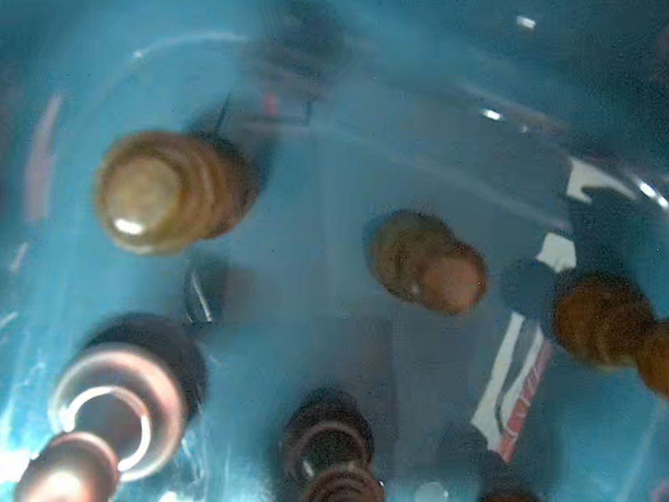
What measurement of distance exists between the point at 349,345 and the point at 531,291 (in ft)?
0.122

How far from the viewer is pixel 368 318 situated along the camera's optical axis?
10.9 cm

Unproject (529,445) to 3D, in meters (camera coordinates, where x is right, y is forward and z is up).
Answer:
(0.041, 0.116, -0.038)

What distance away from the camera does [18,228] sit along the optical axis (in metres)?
0.097

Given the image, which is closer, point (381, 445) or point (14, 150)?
point (14, 150)

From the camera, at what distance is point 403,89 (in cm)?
10.4

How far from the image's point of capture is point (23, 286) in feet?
0.330

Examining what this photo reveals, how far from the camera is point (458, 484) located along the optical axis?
11.6 centimetres

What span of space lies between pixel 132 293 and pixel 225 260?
0.019m

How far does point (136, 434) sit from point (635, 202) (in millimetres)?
101

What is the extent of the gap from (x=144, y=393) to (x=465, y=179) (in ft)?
0.230

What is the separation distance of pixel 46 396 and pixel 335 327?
6.0 cm

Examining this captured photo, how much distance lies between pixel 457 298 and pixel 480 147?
0.112ft

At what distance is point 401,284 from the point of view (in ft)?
0.309

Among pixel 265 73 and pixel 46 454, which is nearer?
pixel 46 454

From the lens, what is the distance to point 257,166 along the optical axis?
0.103m

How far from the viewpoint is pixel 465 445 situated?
115 mm

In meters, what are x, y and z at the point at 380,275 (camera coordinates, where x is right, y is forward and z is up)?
(0.008, 0.103, -0.005)

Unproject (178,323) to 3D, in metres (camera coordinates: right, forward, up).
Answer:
(-0.031, 0.105, -0.014)

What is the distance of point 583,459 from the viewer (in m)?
0.117

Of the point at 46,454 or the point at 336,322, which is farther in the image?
the point at 336,322
